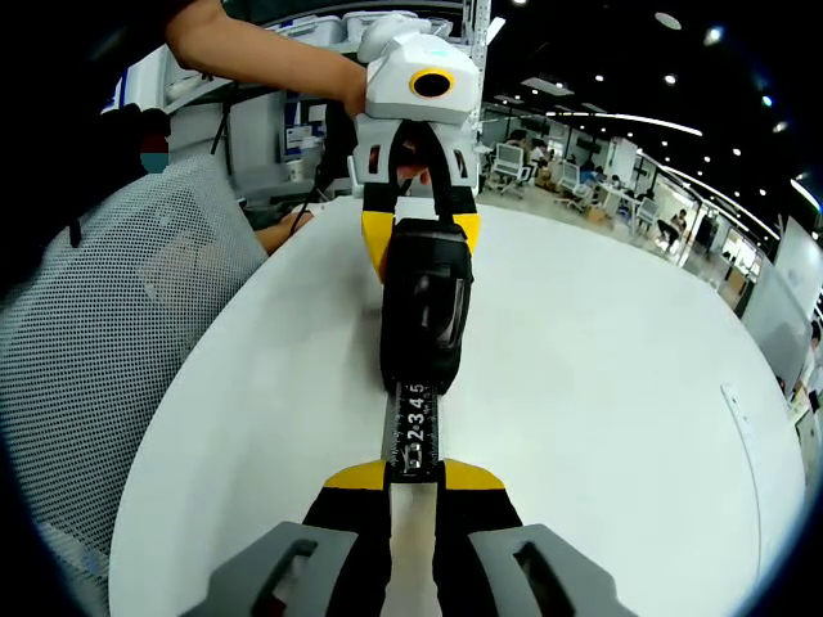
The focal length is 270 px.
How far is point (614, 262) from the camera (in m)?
0.381
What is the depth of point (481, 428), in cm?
14.8
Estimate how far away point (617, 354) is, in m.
0.203
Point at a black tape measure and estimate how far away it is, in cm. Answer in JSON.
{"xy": [416, 453], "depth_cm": 12.0}
